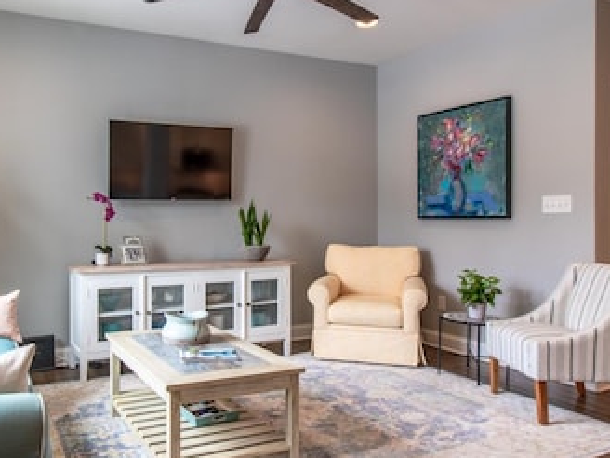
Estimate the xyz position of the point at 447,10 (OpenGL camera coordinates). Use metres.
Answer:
(1.03, 1.64, -4.31)

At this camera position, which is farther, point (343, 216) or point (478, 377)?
point (343, 216)

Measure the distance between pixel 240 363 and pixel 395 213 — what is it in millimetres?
3414

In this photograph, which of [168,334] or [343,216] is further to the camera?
[343,216]

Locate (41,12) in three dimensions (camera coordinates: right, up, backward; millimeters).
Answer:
(-1995, 1638, -3904)

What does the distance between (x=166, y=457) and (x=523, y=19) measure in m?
3.99

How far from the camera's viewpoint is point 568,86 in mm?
4124

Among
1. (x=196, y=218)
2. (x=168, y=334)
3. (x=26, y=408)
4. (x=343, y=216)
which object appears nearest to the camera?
(x=26, y=408)

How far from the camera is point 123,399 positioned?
115 inches

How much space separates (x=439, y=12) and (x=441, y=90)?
863 mm

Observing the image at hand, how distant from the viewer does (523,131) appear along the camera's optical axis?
4.41 metres

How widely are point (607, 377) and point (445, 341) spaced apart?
6.03ft

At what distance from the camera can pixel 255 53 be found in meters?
5.02

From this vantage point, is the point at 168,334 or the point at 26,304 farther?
the point at 26,304

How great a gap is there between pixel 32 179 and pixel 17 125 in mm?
422

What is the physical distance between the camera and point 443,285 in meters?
5.08

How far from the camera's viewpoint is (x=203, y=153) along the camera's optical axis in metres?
4.64

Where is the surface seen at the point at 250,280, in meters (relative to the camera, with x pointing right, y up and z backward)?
(-0.47, -0.42, -4.49)

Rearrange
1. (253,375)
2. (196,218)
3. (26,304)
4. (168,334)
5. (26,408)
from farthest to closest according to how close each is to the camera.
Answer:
(196,218), (26,304), (168,334), (253,375), (26,408)

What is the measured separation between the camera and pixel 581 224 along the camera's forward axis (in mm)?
4065

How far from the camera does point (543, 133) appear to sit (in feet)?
14.0

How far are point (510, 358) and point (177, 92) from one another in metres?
3.23

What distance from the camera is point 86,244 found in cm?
420
